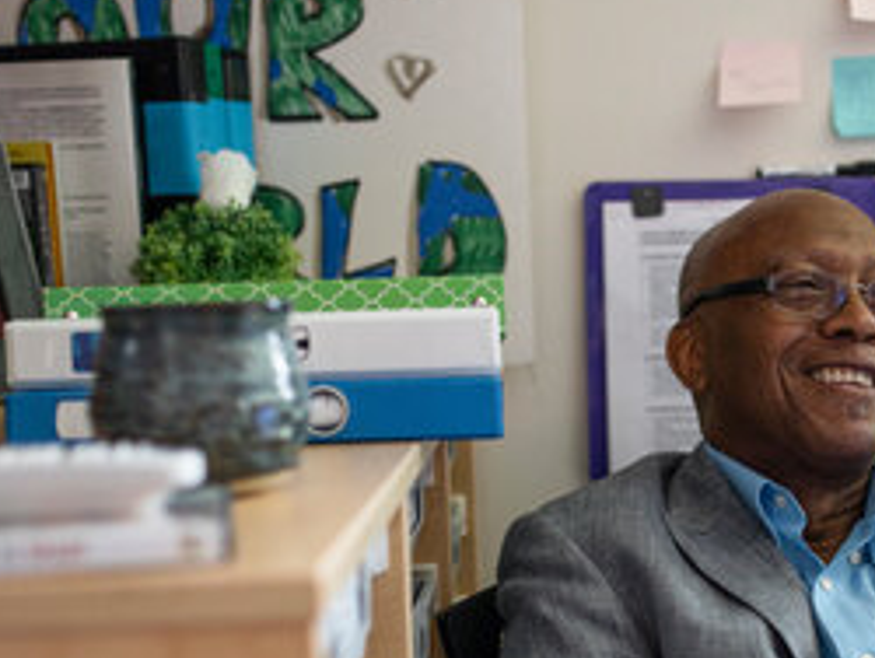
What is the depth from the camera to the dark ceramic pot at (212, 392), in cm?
94.6
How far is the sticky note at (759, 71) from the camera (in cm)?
188.5
